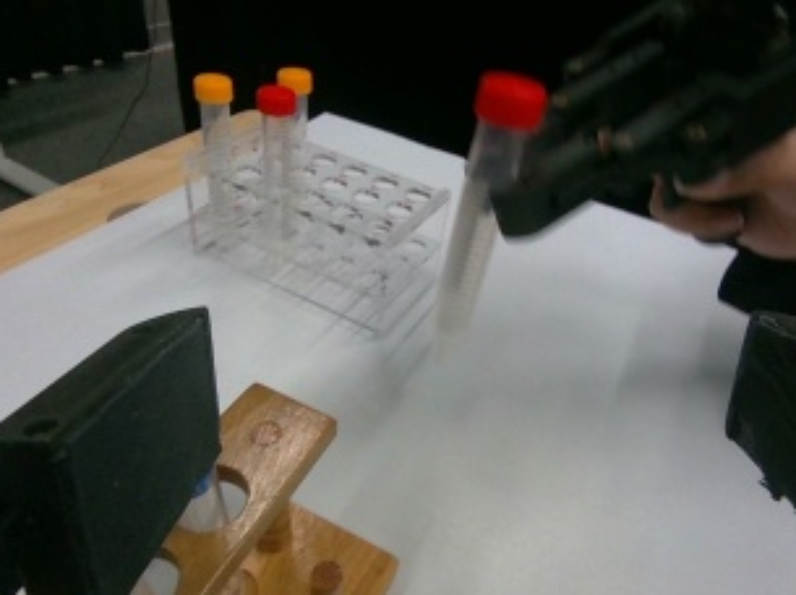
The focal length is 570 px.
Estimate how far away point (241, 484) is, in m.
0.176
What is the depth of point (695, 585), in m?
0.260
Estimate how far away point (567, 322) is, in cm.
39.7
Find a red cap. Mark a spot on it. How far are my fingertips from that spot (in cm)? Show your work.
Where the fingertips would meet: pixel (468, 351), depth ≈ 11.4 cm
Red cap: pixel (510, 103), depth ≈ 17.4 cm
Forward = object depth - fingertip depth = 17.4 - 11.4 = 6.0 cm
Right of the fingertips ≈ 1.8 cm
Down from the fingertips ≈ -7.3 cm
Total distance = √(forward² + right² + down²) = √(6.0² + 1.8² + (-7.3)²) = 9.6 cm
